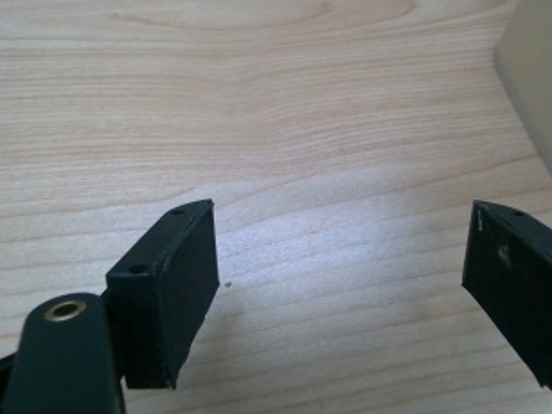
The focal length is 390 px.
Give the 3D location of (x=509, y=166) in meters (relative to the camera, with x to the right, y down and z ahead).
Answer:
(0.087, -0.015, 0.139)

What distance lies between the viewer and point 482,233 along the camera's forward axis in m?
0.085

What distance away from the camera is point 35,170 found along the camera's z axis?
0.453ft

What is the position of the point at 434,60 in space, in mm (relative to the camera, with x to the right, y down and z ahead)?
(69, -64, 165)

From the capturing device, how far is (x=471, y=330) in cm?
11.2

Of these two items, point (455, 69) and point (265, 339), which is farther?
point (455, 69)

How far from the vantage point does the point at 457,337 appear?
0.364ft

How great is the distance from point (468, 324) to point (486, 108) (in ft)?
0.295

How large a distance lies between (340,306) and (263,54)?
0.109m

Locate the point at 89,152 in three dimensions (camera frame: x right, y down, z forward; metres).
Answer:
(-0.065, -0.019, 0.142)

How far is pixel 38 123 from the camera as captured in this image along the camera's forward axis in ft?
0.484

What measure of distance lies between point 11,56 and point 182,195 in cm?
9.8

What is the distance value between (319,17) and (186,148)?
3.60 inches

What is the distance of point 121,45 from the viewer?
16.7 centimetres

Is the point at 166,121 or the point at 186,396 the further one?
the point at 166,121

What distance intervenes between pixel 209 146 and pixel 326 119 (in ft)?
0.149

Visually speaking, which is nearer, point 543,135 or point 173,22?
point 543,135

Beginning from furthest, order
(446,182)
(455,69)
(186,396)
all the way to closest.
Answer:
1. (455,69)
2. (446,182)
3. (186,396)

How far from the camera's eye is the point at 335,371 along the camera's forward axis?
107mm

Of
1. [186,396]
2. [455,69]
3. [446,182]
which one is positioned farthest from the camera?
[455,69]

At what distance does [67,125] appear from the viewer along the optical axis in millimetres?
147

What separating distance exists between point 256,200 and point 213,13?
0.326 ft

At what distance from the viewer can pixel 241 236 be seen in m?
0.126
